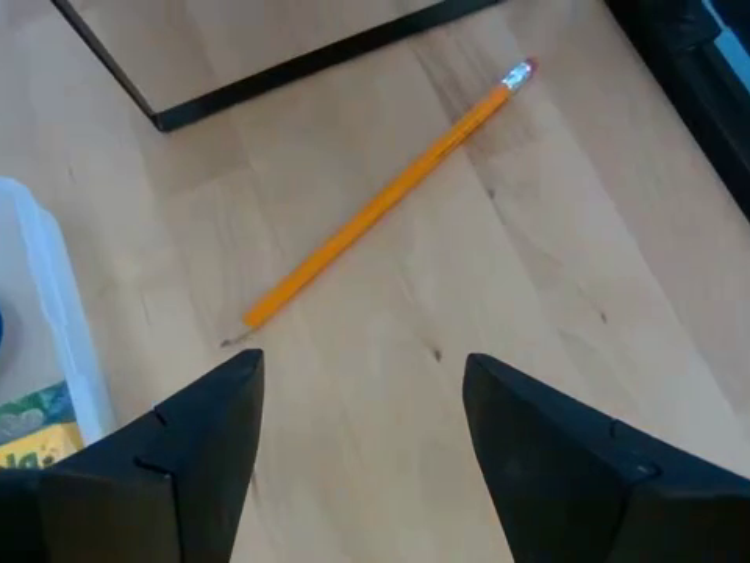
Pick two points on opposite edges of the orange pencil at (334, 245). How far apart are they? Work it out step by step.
Physical size ≈ 19.4 cm
Edge pixels: (225, 345), (535, 63)
Apparent size = √((535 - 225)² + (345 - 63)²) = 419 px
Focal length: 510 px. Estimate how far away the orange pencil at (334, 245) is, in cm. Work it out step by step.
Depth = focal length × physical size / apparent size = 510 × 19.4 / 419 = 23.6 cm
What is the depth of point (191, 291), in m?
0.230
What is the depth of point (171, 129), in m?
0.248
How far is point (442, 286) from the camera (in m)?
0.220
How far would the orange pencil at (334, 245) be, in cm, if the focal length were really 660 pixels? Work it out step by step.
Depth = focal length × physical size / apparent size = 660 × 19.4 / 419 = 30.6 cm
